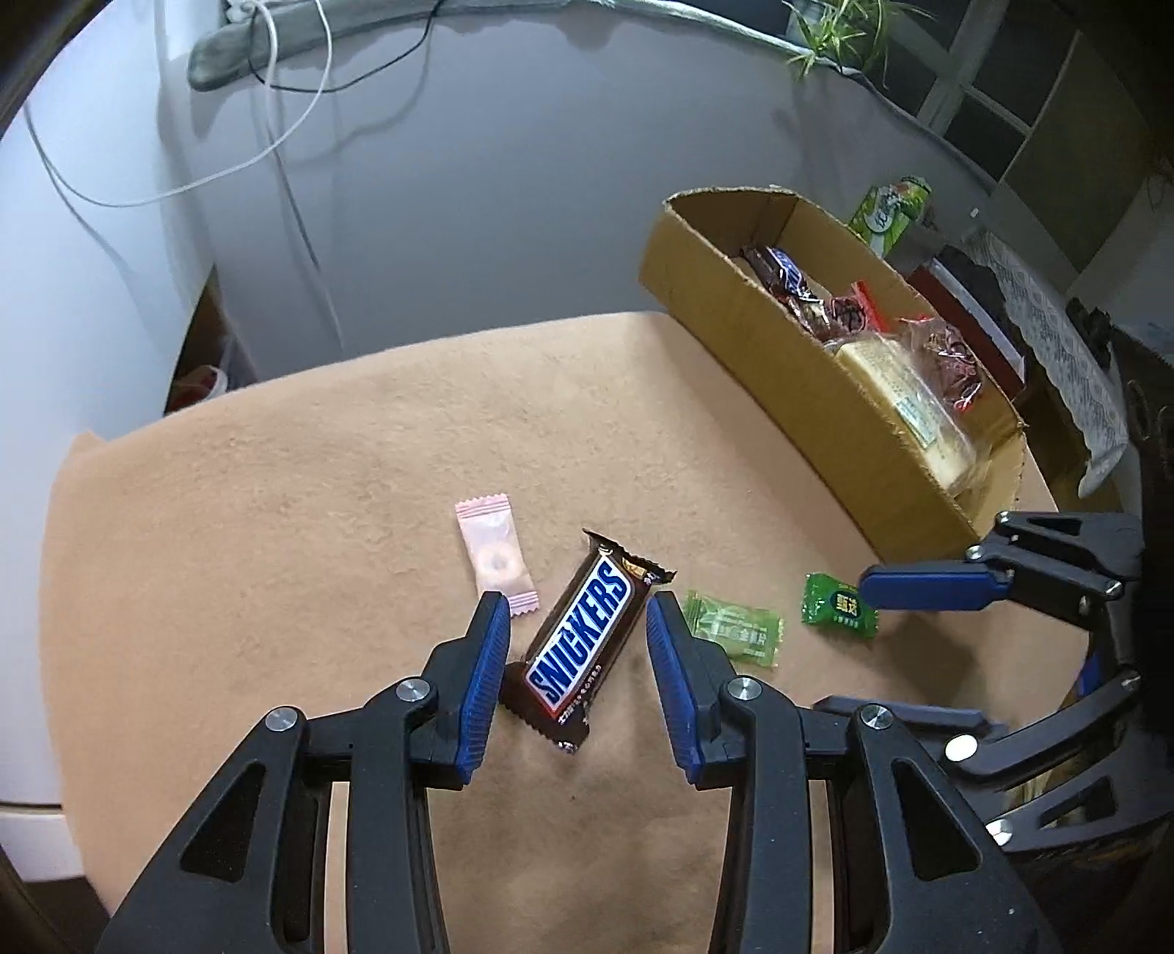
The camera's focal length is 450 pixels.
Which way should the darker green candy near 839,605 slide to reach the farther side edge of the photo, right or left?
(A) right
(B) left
(B)
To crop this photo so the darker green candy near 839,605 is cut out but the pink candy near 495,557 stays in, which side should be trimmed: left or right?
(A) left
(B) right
(B)
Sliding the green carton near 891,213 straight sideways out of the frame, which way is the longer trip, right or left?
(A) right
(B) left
(B)
